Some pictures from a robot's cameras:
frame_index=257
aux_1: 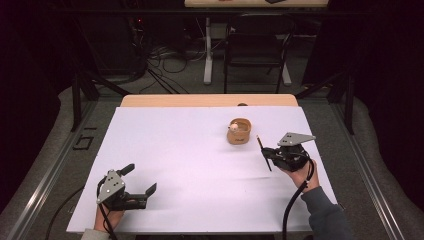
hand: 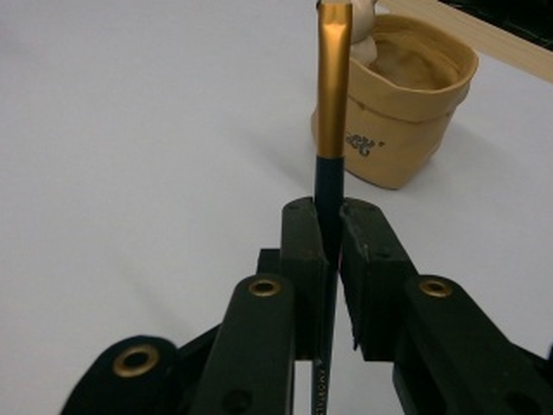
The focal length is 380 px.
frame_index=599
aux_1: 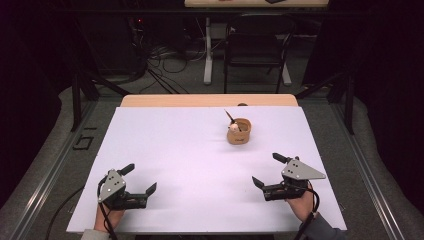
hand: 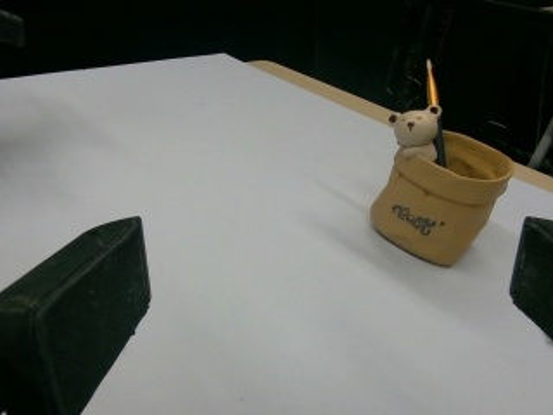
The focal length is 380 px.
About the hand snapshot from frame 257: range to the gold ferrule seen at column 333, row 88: 77 millimetres
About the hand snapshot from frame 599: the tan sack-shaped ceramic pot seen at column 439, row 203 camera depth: 245 millimetres
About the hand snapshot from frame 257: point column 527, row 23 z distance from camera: 1550 millimetres
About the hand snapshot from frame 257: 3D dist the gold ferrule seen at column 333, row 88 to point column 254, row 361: 55 millimetres
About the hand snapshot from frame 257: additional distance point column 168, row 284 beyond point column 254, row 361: 153 millimetres
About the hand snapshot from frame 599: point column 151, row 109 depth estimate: 467 millimetres
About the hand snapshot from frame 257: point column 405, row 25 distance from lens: 216 millimetres
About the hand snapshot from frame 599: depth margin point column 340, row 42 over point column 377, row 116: 1032 millimetres
